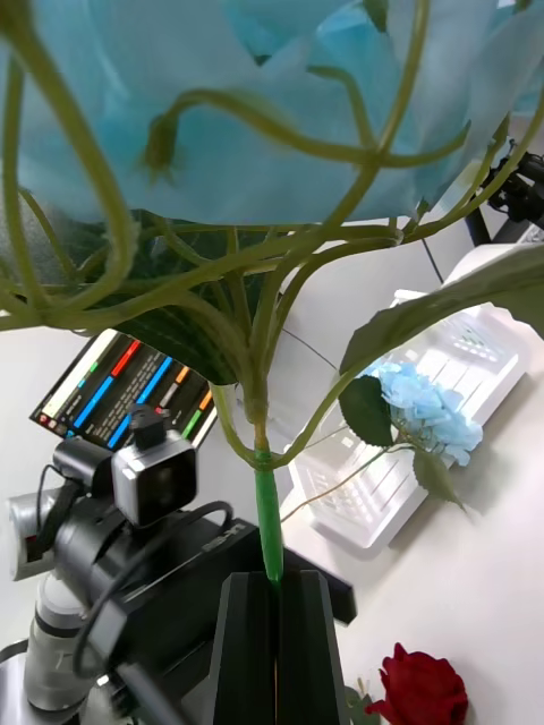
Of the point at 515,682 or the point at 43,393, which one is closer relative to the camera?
the point at 515,682

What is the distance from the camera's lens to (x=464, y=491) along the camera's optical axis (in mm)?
565

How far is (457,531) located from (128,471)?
1.494 ft

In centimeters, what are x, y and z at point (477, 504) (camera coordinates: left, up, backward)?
(-25.6, -17.0, -53.5)

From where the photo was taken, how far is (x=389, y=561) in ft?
2.005

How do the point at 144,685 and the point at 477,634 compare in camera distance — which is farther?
the point at 477,634

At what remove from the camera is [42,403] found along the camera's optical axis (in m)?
1.824

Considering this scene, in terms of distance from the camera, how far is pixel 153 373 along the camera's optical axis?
1.918m

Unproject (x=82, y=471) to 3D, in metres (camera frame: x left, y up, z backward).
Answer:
(0.141, -0.083, -0.340)

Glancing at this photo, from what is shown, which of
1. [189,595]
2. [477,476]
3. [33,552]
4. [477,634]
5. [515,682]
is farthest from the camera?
[477,476]

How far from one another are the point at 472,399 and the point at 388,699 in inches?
15.55

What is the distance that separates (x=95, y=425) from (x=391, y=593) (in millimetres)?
1554

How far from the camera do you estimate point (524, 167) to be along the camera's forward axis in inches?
36.04

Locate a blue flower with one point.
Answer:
(285, 103)

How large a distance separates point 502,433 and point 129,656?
1.665ft

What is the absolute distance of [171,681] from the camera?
8.40 inches

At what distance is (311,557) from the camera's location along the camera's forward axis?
0.780 metres

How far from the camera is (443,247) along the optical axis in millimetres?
2376
